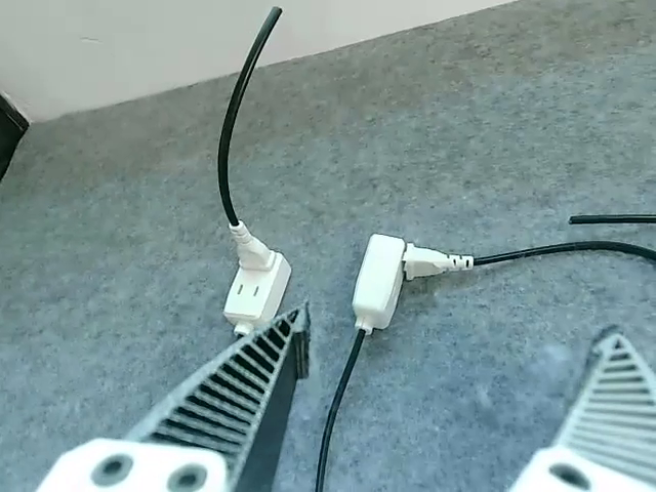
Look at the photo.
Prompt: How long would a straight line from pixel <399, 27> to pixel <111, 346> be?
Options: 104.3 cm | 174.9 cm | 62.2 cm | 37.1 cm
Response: 37.1 cm

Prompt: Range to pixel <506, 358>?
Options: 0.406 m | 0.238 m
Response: 0.238 m

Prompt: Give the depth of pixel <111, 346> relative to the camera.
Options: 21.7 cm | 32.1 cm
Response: 32.1 cm

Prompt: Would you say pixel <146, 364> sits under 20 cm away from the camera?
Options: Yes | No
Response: No

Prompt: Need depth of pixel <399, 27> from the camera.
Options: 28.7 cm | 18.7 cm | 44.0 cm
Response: 44.0 cm

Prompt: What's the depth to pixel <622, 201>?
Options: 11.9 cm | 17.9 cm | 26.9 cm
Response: 26.9 cm

